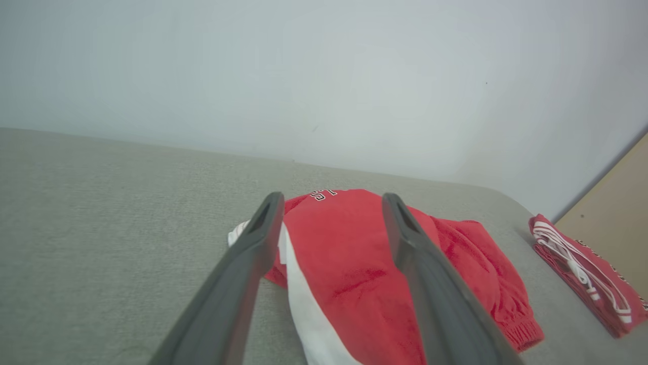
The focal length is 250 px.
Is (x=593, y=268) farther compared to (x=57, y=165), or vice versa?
(x=593, y=268)

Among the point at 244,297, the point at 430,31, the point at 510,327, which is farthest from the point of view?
the point at 430,31

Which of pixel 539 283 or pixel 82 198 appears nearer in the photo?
pixel 82 198

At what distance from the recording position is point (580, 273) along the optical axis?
0.33 m

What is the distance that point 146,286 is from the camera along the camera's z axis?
6.65 inches

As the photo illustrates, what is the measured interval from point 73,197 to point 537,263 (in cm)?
57.7

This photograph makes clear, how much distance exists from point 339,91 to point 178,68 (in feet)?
0.96

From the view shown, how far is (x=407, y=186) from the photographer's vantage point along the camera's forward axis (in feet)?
1.42

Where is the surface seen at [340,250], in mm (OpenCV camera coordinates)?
(11, 43, 179)

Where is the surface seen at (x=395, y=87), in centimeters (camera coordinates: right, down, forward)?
(15.0, -22.6, 52.2)

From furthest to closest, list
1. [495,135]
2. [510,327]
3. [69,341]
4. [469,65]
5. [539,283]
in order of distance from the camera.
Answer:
[495,135] → [469,65] → [539,283] → [510,327] → [69,341]

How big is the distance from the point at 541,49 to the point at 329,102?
20.90 inches

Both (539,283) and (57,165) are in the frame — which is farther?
(539,283)

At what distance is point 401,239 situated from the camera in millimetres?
83

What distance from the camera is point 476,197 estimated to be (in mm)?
492

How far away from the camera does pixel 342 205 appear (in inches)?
8.70

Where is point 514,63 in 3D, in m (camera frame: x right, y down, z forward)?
(0.445, -0.306, 0.560)

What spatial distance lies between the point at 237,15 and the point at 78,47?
9.78 inches

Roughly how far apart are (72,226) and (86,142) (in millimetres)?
152

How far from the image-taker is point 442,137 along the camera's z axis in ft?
2.10

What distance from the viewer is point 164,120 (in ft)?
1.46

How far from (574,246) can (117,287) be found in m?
0.59

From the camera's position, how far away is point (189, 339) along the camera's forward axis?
5.3 centimetres
